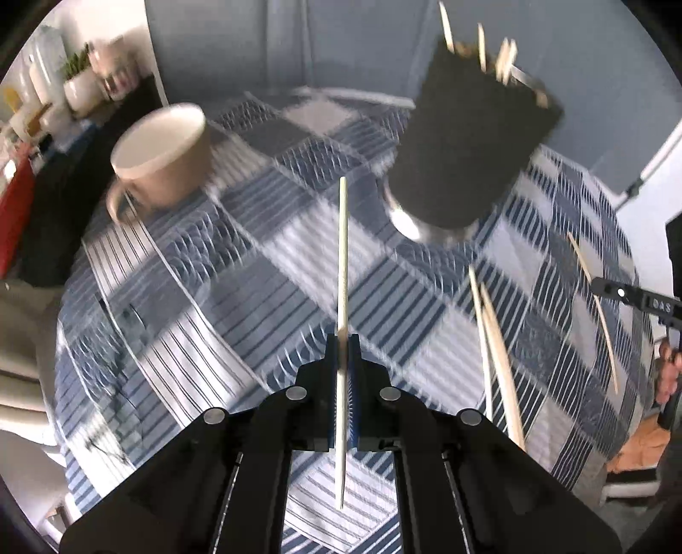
> I'm wondering how far the dark holder cup at (x=473, y=141) is from the beige mug at (x=164, y=158). (Unit: centimeters) Answer in JSON.
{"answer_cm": 22.9}
> How far from point (x=170, y=315) is point (x=322, y=73)? (Unit: centimeters) Answer in JSON.
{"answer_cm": 36.9}
> At what distance from the camera does the dark holder cup at (x=473, y=141) appear? (Unit: centimeters) Answer in JSON.
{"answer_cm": 14.0}
> Work out how far the blue patterned tablecloth at (x=264, y=298) is from the camera's viewpoint. (Unit: centimeters) Answer in JSON.
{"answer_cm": 20.1}
> Which is more close to camera, the beige mug at (x=164, y=158) or point (x=170, y=315)? Answer in JSON.
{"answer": "beige mug at (x=164, y=158)"}
